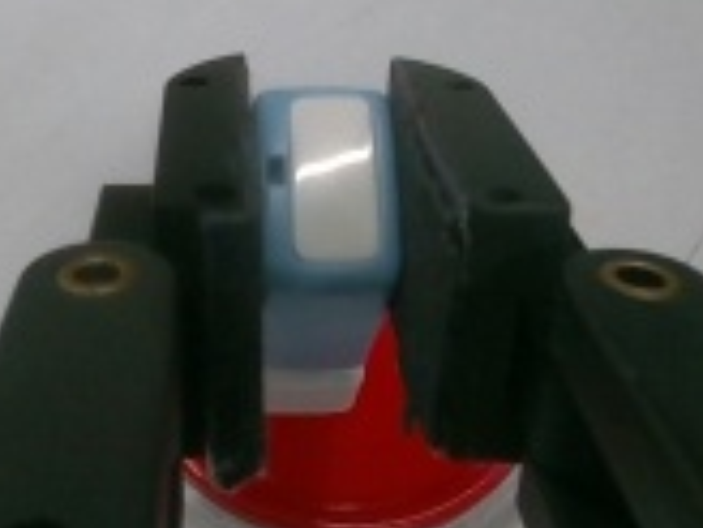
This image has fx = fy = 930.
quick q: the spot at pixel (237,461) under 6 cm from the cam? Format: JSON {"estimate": false}
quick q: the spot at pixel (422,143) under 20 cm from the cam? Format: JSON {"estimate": true}
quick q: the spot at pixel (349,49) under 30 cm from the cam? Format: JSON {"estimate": true}
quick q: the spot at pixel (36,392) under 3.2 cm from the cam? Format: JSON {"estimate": false}
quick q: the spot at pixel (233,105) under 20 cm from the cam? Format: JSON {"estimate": true}
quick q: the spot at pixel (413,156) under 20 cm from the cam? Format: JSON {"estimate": true}
